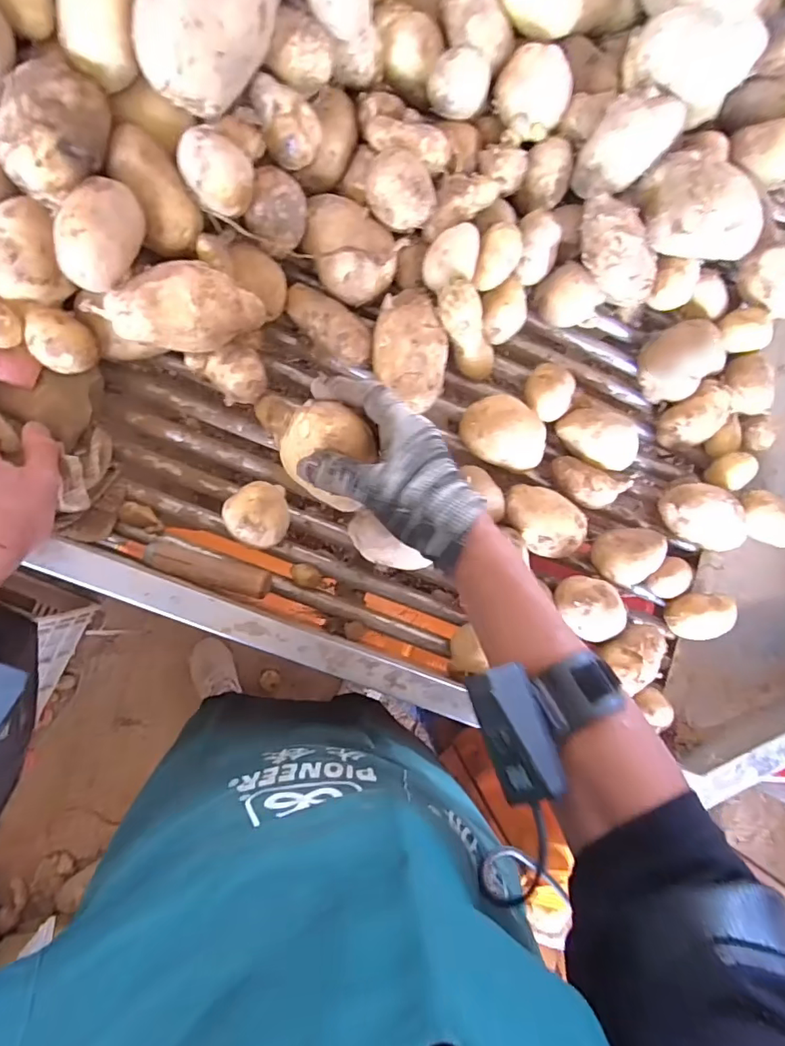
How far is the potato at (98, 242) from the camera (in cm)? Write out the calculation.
Opposite edges: (98, 177), (98, 293)
Actual size ≈ 8.1 cm
Size in pixels = 293 - 177 = 116 px
Focal length ≈ 510 px
Distance = focal length × actual size / size in pixels = 510 × 8.1 / 116 = 35.6 cm
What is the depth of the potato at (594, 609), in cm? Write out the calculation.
Opposite edges: (557, 609), (626, 609)
Actual size ≈ 6.1 cm
Size in pixels = 626 - 557 = 69 px
Distance = focal length × actual size / size in pixels = 510 × 6.1 / 69 = 45.1 cm
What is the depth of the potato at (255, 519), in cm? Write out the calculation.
Opposite edges: (220, 515), (290, 515)
Actual size ≈ 6.0 cm
Size in pixels = 290 - 220 = 70 px
Distance = focal length × actual size / size in pixels = 510 × 6.0 / 70 = 43.7 cm
